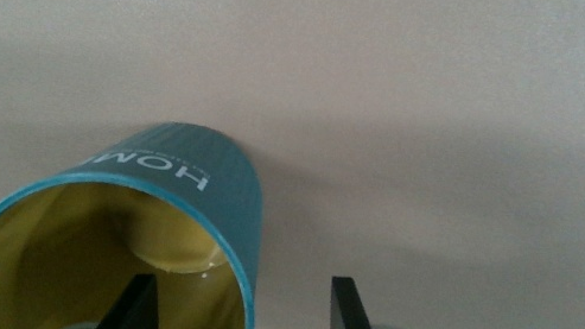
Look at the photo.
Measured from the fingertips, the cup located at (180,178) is 5.9 cm away.
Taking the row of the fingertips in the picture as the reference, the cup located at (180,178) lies above it.
